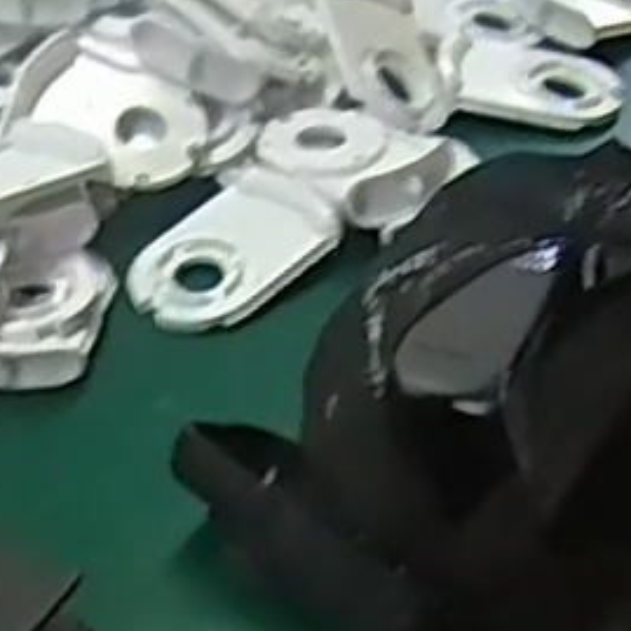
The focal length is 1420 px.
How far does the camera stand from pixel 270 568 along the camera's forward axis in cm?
43.2

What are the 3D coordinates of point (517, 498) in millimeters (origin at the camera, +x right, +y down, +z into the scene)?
(58, 53, 410)

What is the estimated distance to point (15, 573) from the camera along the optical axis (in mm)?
416

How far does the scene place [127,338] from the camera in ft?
1.781

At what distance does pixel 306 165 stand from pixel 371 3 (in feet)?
0.342

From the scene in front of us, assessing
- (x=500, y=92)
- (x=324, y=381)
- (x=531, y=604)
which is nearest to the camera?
(x=531, y=604)

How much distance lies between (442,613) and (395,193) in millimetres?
214

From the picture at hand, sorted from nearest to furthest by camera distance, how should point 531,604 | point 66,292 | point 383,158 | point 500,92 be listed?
point 531,604 → point 66,292 → point 383,158 → point 500,92

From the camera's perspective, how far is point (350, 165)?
59.7cm

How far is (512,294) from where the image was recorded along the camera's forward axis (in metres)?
0.497

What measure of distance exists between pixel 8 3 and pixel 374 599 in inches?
14.73

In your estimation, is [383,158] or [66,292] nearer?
[66,292]

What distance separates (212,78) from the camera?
2.024 feet

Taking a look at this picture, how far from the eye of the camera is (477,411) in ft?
1.445

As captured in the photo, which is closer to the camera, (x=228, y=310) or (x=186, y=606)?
(x=186, y=606)

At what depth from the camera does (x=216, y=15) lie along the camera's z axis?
25.26 inches

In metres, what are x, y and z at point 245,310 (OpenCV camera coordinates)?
(-0.027, -0.002, 0.552)

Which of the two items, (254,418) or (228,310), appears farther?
(228,310)

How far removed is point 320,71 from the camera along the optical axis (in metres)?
0.656

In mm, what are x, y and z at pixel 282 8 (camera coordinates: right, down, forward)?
(-15, -142, 671)

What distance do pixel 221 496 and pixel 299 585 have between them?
37mm

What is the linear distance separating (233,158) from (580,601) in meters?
0.281

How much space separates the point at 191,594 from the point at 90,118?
0.826 feet
